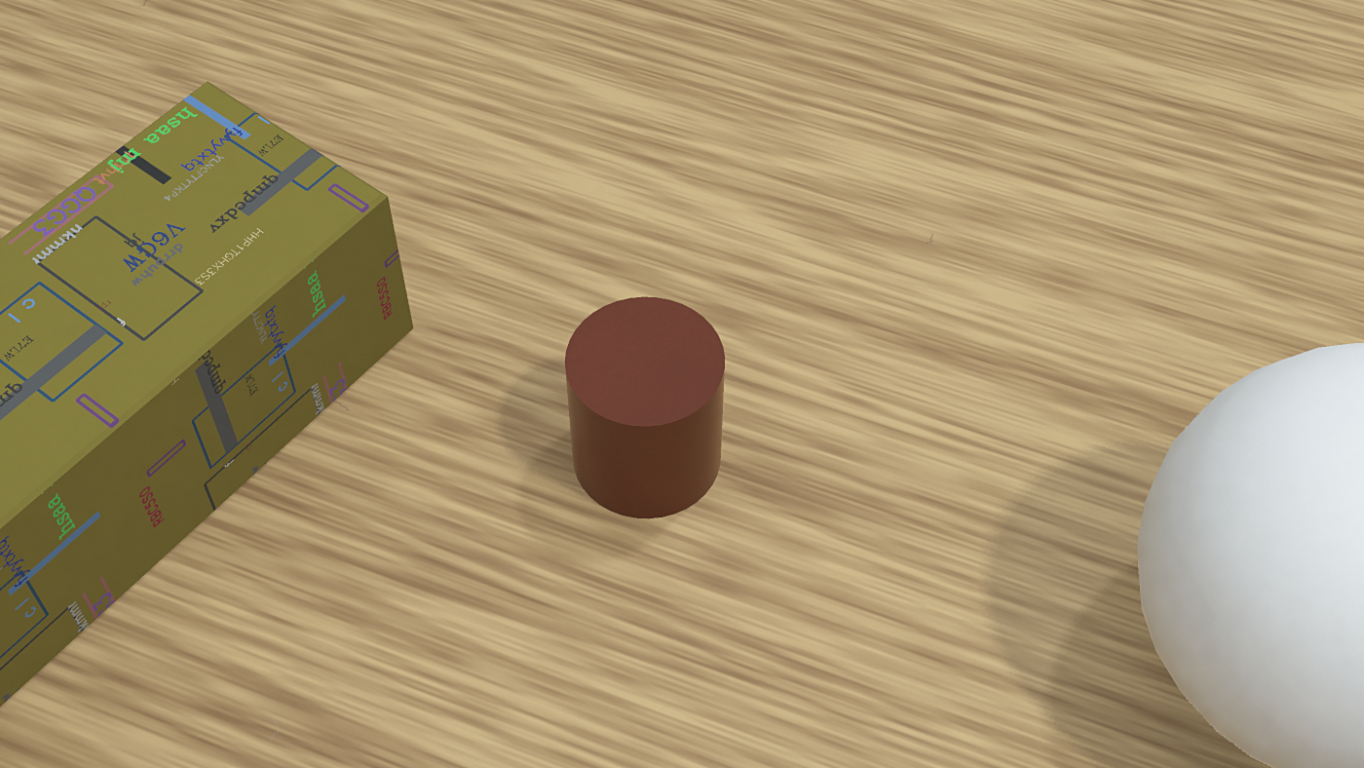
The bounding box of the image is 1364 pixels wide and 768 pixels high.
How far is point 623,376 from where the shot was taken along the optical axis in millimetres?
290

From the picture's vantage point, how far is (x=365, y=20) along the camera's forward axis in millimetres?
379

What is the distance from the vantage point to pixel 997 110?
0.365 meters

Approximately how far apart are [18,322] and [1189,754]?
0.655 ft

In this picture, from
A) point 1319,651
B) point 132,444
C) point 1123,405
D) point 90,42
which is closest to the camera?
point 1319,651

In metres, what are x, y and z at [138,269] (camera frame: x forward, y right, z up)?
(0.290, -0.089, 0.019)

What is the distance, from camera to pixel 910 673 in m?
0.291

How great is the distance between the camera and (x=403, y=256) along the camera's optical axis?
13.45 inches

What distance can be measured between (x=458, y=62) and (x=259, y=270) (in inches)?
3.87

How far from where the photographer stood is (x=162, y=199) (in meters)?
0.299

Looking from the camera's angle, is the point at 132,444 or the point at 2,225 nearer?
the point at 132,444

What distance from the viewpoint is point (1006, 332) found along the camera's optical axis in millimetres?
332

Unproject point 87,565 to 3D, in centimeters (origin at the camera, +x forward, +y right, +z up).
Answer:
(28.5, -9.6, -2.9)

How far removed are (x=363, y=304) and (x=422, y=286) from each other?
0.087 feet

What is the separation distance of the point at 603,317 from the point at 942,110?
10.5 centimetres

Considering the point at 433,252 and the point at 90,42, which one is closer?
the point at 433,252

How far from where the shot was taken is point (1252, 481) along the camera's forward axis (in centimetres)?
24.6

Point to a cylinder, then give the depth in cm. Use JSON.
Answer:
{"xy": [645, 405], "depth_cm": 28.7}
